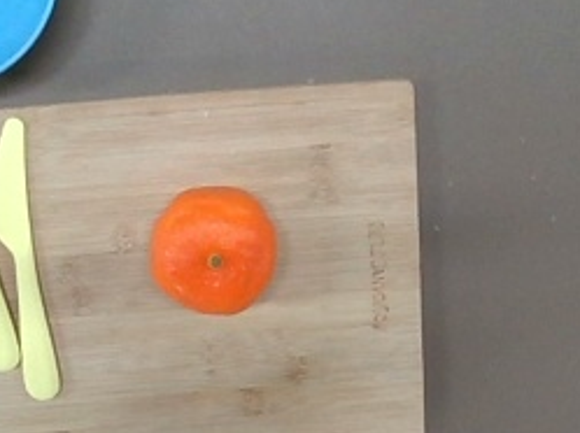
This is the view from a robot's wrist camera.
(1) How far off is the orange located at (215,245) from the cutting board located at (308,375)? In cm, please.
Solution: 13
(2) In terms of distance to the camera, which is greater: the orange located at (215,245) or the cutting board located at (308,375)?
Solution: cutting board
(3) For my lab report, what is the width of the orange located at (215,245)? In cm, please.
Solution: 7
